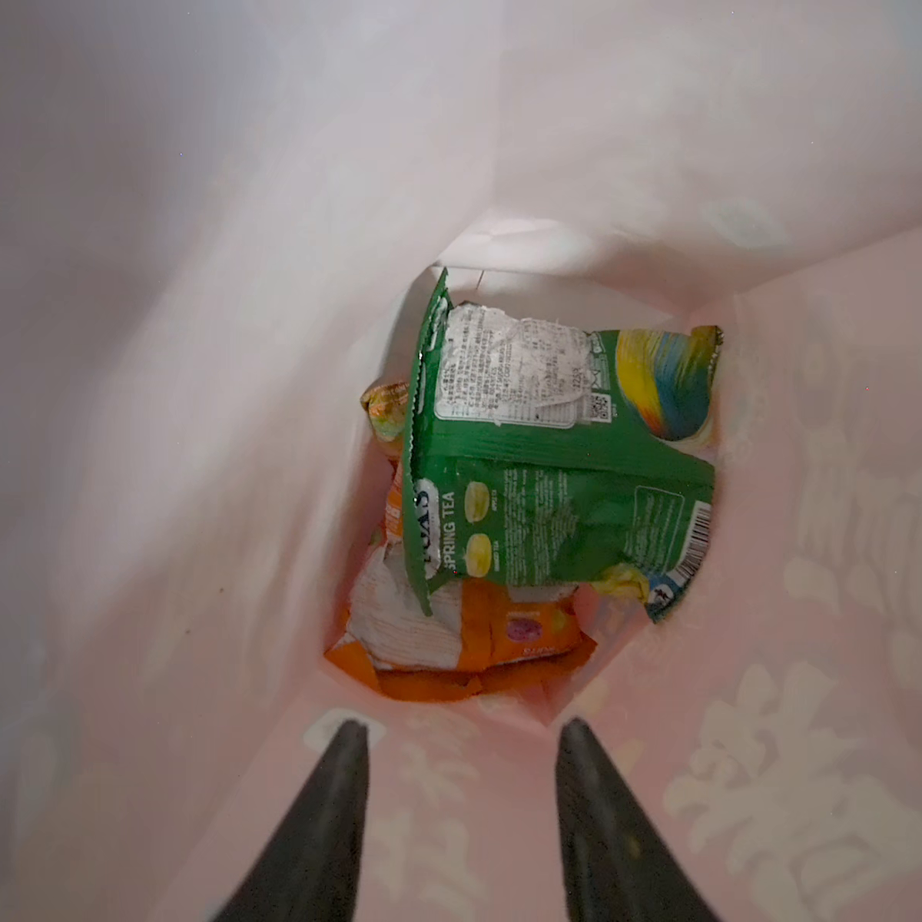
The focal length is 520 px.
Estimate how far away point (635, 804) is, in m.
0.073
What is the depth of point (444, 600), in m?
0.232
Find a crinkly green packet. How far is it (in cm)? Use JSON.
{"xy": [564, 494], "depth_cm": 21.6}
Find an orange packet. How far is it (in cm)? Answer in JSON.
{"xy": [485, 646], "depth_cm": 23.6}
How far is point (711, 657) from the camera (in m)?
0.196
